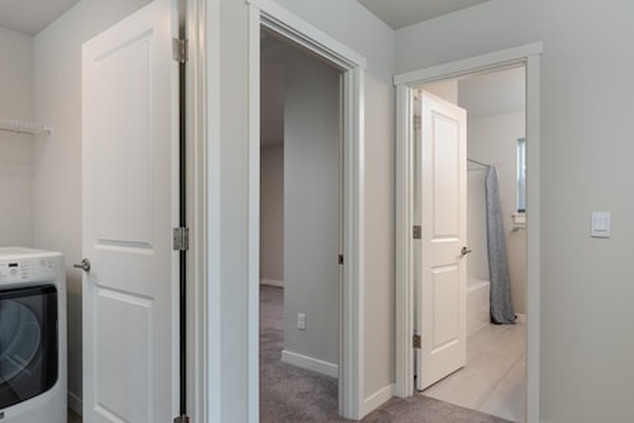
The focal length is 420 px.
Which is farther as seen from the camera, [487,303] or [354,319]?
[487,303]

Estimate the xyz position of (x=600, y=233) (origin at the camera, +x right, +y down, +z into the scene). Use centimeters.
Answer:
(139, 11, 202)

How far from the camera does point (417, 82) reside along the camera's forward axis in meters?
2.64

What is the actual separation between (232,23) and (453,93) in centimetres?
235

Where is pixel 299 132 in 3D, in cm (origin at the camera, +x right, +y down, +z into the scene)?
(-13, -60, 318)

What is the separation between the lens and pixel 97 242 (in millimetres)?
1950

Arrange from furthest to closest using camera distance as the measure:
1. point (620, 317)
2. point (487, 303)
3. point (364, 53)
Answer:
point (487, 303) → point (364, 53) → point (620, 317)

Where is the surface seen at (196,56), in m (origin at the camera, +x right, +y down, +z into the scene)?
(-0.45, -0.58, 1.57)

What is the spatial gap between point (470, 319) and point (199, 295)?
3469mm

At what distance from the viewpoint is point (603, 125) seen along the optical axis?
6.61ft

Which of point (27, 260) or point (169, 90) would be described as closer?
point (169, 90)

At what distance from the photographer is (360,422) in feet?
7.69

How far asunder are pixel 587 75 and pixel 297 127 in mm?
1874

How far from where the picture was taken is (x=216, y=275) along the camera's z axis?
5.21 feet

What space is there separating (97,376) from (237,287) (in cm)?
88

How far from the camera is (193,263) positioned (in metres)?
1.58

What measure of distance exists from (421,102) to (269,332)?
8.71 ft

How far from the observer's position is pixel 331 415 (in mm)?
2433

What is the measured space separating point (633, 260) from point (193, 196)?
2006mm

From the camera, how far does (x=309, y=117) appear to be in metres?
3.12

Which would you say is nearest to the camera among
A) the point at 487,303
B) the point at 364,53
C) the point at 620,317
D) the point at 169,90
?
the point at 169,90

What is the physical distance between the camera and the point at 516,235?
5101 mm

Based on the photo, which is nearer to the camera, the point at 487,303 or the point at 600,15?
the point at 600,15
